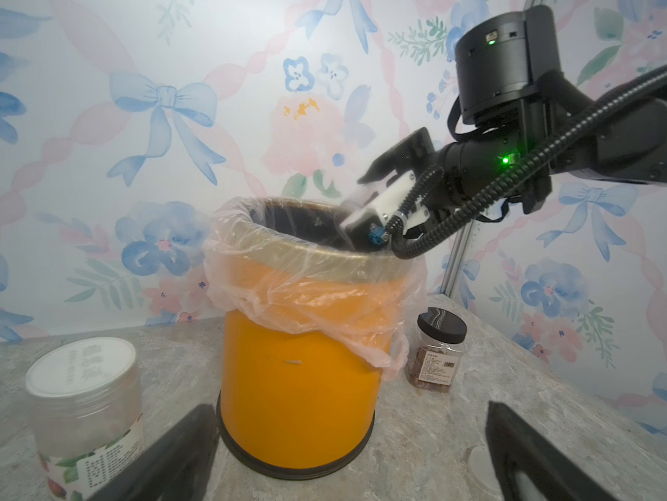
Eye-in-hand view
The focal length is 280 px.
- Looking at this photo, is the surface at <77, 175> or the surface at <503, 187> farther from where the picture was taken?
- The surface at <77, 175>
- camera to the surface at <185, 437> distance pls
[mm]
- 79mm
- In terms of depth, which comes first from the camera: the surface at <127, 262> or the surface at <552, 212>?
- The surface at <127, 262>
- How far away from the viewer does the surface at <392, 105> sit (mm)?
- 650mm
